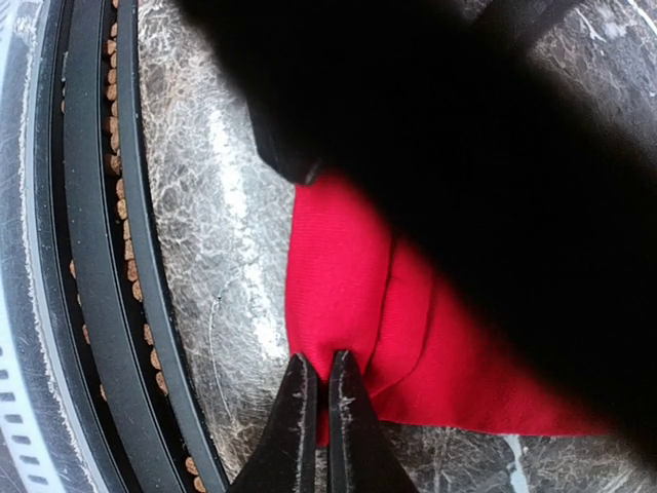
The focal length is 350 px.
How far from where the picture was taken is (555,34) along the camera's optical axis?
94mm

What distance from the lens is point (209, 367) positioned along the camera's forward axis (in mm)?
102

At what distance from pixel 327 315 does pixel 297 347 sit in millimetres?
11

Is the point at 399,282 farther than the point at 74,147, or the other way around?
the point at 74,147

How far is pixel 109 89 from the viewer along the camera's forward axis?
11.7 cm

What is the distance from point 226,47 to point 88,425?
0.499ft

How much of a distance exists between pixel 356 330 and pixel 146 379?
0.08 meters

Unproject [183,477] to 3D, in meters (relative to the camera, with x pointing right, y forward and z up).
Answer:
(-0.049, 0.104, -0.084)

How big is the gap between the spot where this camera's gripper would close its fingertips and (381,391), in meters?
0.02

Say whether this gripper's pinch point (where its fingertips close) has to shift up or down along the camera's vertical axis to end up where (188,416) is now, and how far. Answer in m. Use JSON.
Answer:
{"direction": "down", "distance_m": 0.026}

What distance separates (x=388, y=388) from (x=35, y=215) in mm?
147

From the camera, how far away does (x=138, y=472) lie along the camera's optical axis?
103 millimetres

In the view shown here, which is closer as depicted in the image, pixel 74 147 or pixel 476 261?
pixel 476 261

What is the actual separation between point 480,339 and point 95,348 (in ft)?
0.42

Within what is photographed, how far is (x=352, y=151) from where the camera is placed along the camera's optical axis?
0.09 metres

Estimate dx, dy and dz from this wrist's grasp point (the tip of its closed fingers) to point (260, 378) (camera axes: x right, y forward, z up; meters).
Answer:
(-0.019, 0.020, -0.010)

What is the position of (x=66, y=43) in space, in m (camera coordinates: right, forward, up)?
(-0.123, 0.121, 0.099)

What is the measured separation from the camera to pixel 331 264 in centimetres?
8.6

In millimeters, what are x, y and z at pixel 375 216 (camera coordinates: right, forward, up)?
(15, 90, 8)

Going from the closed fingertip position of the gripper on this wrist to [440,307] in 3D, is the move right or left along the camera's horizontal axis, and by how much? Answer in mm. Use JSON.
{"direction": "right", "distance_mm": 33}

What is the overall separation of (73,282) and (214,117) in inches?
3.22

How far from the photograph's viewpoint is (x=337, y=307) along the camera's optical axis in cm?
8.4

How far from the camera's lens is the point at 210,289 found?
0.340ft

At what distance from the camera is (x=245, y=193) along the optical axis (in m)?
0.10

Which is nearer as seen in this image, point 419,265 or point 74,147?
point 419,265
